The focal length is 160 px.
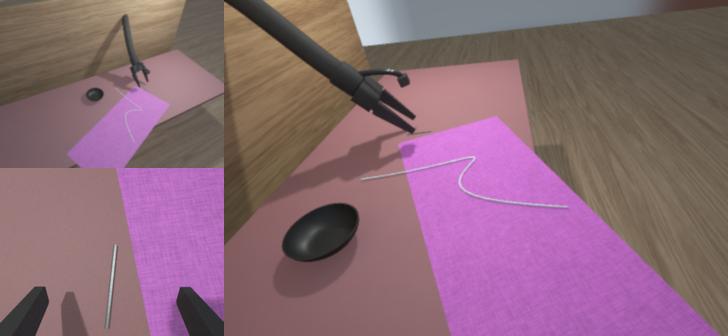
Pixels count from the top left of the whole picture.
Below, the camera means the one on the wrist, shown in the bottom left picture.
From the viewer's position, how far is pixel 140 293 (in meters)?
0.132

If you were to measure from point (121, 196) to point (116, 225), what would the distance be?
30 millimetres

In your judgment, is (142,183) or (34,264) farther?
(142,183)

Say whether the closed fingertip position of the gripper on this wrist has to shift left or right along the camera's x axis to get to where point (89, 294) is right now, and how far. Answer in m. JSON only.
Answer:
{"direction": "left", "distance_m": 0.019}

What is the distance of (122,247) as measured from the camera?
0.458 feet

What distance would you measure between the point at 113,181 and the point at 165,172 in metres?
0.055

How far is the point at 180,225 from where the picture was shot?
0.147 metres

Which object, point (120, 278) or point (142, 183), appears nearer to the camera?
point (120, 278)

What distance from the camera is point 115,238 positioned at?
141 millimetres

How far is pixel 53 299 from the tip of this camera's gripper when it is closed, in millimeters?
55

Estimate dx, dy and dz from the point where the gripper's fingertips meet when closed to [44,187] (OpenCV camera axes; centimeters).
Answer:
(-6.4, -8.9, 4.4)

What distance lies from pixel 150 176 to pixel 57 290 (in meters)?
0.138

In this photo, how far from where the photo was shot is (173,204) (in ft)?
0.496

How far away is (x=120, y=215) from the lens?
14.6 centimetres

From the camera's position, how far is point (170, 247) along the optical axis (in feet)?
0.466

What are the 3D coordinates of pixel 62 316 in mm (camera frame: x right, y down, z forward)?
(-40, 51, 125)

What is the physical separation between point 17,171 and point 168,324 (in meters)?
0.194

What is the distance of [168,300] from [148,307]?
1.8 centimetres

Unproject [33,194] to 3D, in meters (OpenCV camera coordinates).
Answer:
(-0.073, -0.053, 0.145)

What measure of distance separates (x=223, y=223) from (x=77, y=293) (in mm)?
151

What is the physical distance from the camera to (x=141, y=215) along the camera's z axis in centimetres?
14.7

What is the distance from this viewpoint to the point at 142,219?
146 mm

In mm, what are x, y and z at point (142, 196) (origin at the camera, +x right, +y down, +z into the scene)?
(29, -54, 151)
